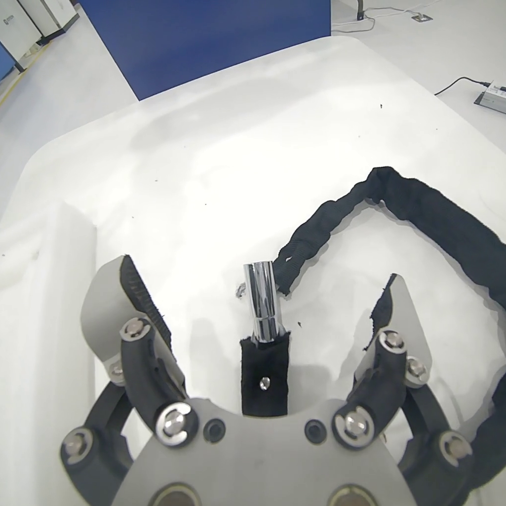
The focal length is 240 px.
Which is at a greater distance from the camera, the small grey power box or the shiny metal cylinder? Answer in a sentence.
The small grey power box is the farther one.
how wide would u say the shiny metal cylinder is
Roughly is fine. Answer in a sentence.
That'd be about 17 millimetres.
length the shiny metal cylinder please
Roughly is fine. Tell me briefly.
Somewhere around 48 millimetres.
